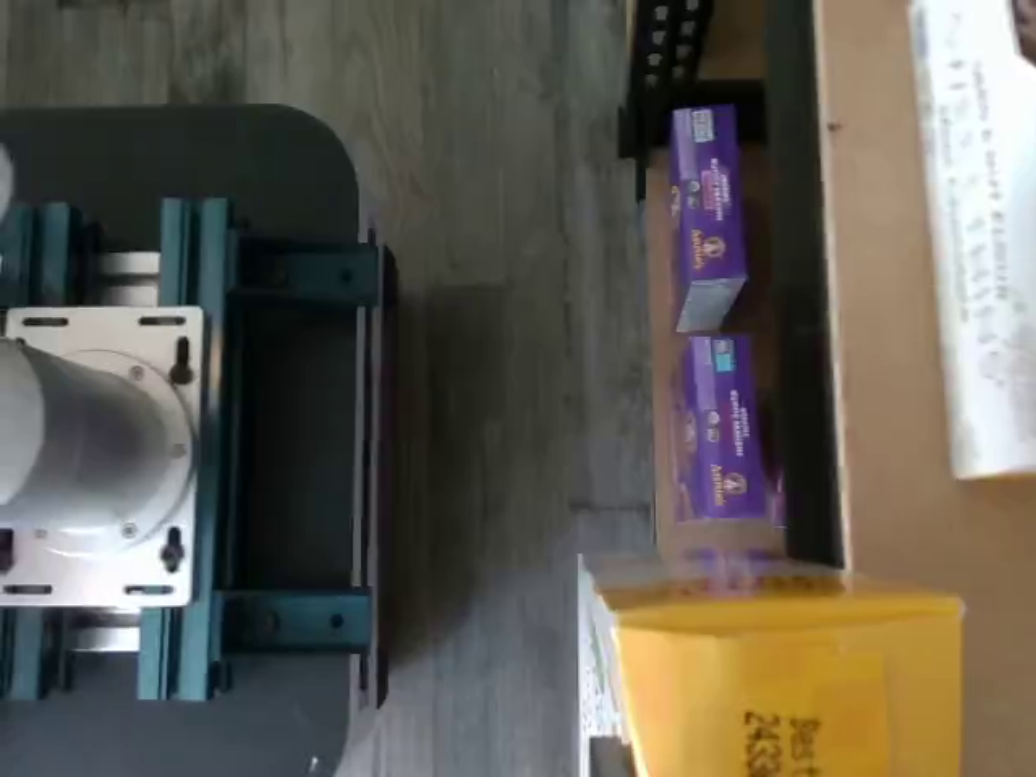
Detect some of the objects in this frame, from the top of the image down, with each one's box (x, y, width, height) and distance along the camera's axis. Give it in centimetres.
1. purple box: [670, 105, 76, 227]; 75.4 cm
2. purple box: [673, 335, 96, 186]; 73.1 cm

